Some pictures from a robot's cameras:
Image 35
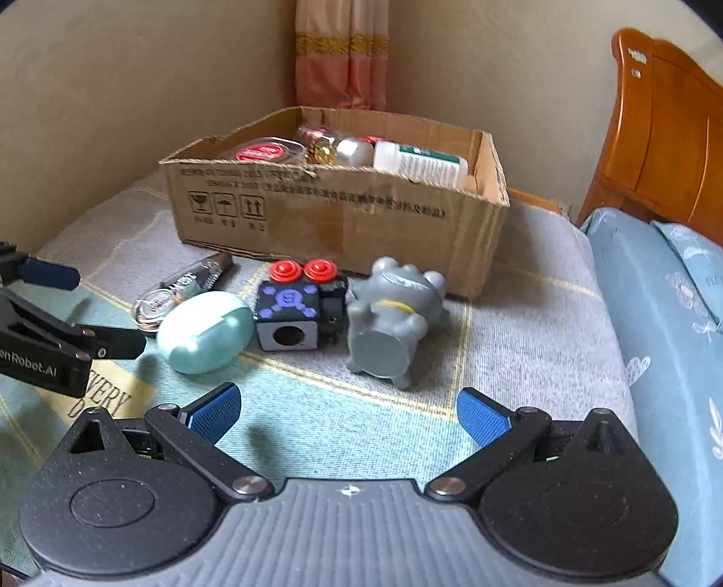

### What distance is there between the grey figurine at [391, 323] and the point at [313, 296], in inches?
Measured in 3D, the distance from the grey figurine at [391, 323] to the point at [313, 296] is 2 in.

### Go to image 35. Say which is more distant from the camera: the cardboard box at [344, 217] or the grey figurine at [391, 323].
Comparing the cardboard box at [344, 217] with the grey figurine at [391, 323], the object at greater depth is the cardboard box.

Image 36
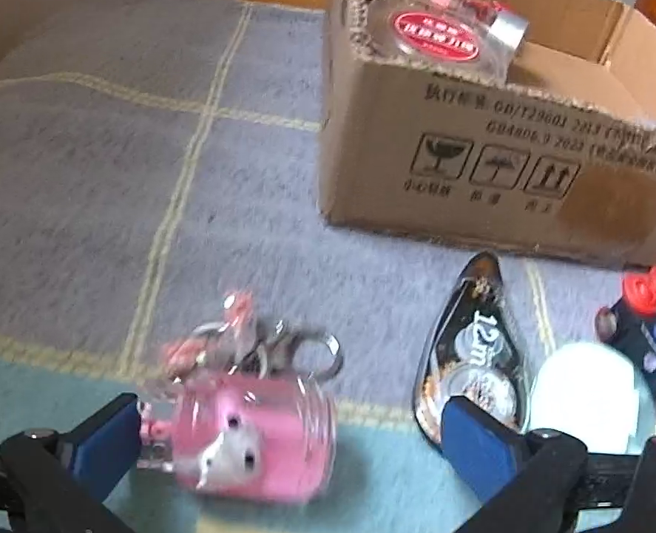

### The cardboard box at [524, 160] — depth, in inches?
From the viewpoint of this photo, the cardboard box at [524, 160] is 8 in away.

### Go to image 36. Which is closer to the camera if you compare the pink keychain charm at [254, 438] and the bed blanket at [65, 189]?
Checking the pink keychain charm at [254, 438] against the bed blanket at [65, 189], the one with less depth is the pink keychain charm.

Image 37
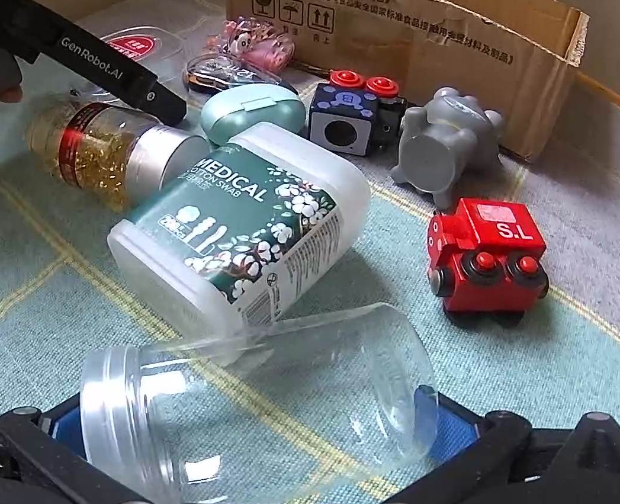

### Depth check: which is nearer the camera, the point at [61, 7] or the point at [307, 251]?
Between the point at [61, 7] and the point at [307, 251], the lens is nearest to the point at [307, 251].

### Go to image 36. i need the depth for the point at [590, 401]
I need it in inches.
Along the camera's viewing axis, the point at [590, 401] is 7 in out.

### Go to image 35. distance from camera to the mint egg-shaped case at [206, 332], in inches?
The mint egg-shaped case at [206, 332] lies at roughly 7 in from the camera.

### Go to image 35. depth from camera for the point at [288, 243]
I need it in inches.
Along the camera's viewing axis, the point at [288, 243] is 9 in out.

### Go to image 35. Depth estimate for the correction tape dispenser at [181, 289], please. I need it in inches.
The range from the camera to the correction tape dispenser at [181, 289] is 8 in.

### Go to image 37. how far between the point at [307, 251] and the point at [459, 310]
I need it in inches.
distance from the point at [307, 251] to the point at [459, 310] is roughly 3 in

